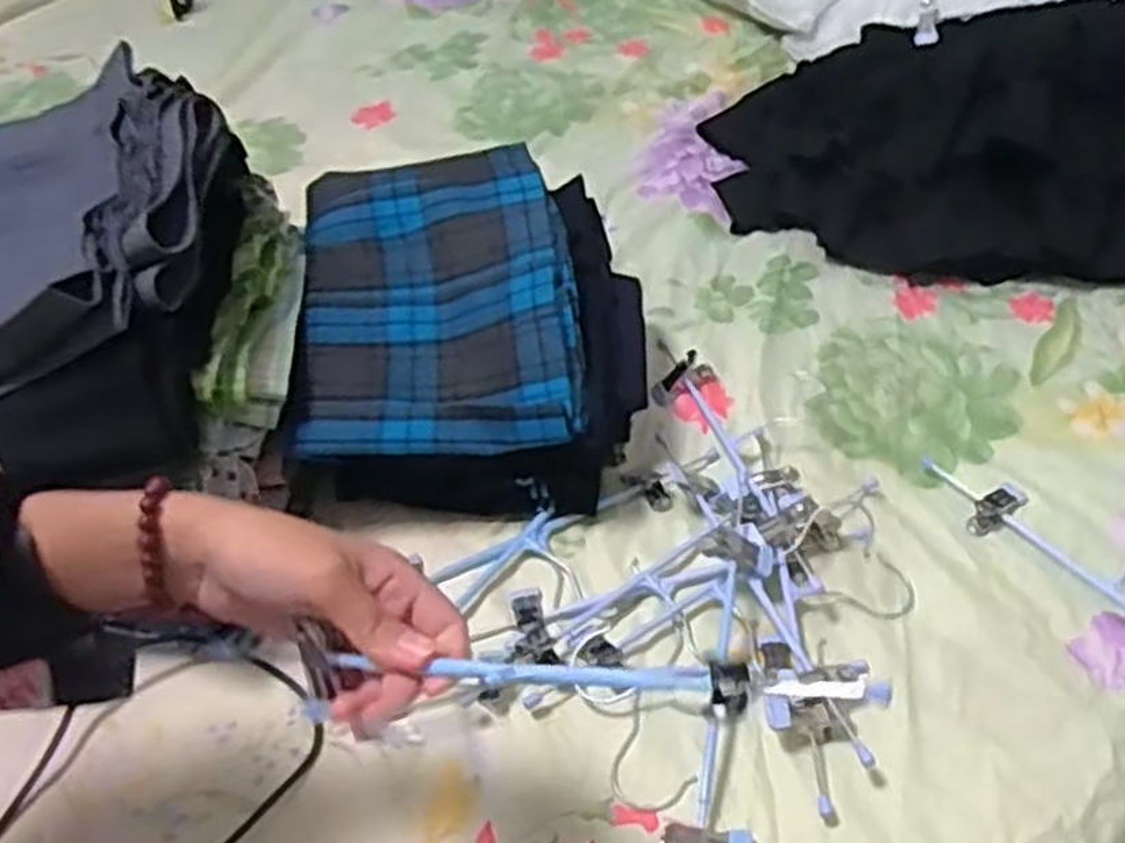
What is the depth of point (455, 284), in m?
0.705
